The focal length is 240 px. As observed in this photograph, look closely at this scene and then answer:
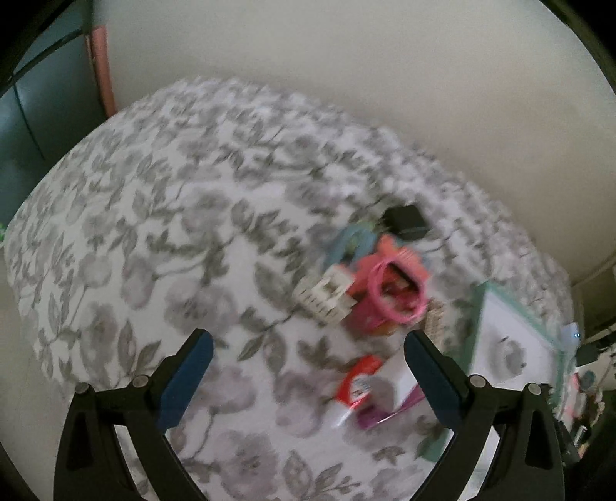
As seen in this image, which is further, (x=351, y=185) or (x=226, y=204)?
(x=351, y=185)

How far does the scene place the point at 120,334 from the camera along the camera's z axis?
0.181 meters

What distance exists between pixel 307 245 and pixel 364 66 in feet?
1.413

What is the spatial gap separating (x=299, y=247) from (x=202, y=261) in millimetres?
106

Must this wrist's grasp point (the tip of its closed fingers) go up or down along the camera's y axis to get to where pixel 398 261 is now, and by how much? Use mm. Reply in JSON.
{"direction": "up", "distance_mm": 38}

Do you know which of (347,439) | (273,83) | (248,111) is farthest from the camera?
(273,83)

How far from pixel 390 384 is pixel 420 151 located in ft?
1.451

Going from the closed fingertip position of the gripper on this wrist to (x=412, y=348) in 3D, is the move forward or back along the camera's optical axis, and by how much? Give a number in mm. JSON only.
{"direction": "back", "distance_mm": 31}

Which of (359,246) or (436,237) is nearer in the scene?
(359,246)

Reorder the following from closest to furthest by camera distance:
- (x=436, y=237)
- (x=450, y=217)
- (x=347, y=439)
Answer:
(x=347, y=439), (x=436, y=237), (x=450, y=217)

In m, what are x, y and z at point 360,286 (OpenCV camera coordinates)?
(0.052, 0.021, 0.225)

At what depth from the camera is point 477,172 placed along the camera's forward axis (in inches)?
16.07

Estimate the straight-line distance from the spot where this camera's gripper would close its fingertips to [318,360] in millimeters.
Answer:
95

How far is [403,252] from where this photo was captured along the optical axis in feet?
0.832

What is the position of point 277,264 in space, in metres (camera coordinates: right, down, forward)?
(-0.031, -0.001, 0.247)

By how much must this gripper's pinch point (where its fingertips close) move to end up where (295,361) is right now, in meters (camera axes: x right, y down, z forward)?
(-0.010, 0.054, 0.074)

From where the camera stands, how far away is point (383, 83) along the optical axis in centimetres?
37.5

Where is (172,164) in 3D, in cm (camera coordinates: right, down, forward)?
(-20.6, -15.3, 29.7)

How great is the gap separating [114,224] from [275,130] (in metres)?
0.299

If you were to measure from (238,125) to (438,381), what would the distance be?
44.6 centimetres

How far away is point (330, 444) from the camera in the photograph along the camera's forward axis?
0.170 metres

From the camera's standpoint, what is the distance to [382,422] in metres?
0.185

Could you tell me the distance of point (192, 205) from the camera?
0.866 ft

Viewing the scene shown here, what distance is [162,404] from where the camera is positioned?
0.190ft

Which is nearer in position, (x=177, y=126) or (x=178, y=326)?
(x=178, y=326)

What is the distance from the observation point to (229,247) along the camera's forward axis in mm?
247

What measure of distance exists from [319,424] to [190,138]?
0.444 metres
